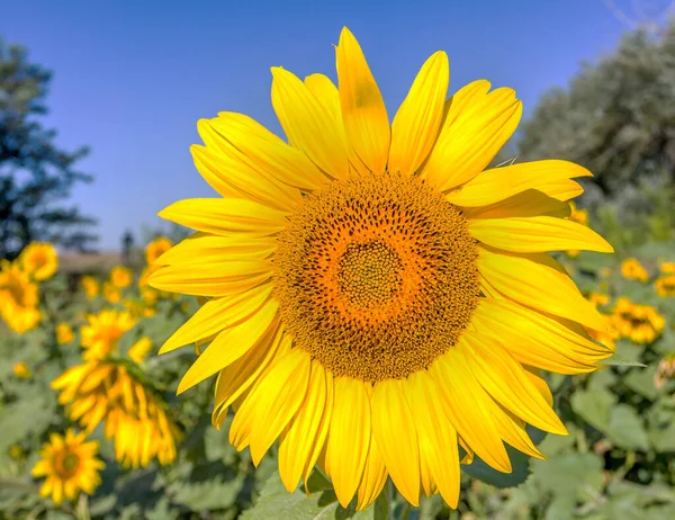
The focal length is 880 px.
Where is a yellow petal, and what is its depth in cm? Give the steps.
Pixel: (361, 105)
Edges: (343, 28), (378, 171)
Apparent size = sqrt((378 - 343)^2 + (171 - 28)^2) = 147 px
Physical size ≈ 7.4 cm
Depth = focal length * physical size / apparent size = 880 * 7.4 / 147 = 44.3 cm
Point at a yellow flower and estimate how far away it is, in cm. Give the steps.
Pixel: (381, 279)
Edges: (273, 70), (496, 468)
Apparent size = sqrt((496 - 273)^2 + (468 - 70)^2) = 456 px
Physical size ≈ 24.2 cm
Depth = focal length * physical size / apparent size = 880 * 24.2 / 456 = 46.7 cm
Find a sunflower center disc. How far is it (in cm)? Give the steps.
Pixel: (376, 277)
Edges: (322, 362), (432, 189)
Apparent size = sqrt((432 - 322)^2 + (362 - 189)^2) = 205 px
Physical size ≈ 11.1 cm
Depth = focal length * physical size / apparent size = 880 * 11.1 / 205 = 47.6 cm
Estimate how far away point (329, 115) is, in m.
0.46
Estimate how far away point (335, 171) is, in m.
0.47
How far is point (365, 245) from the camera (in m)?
0.48
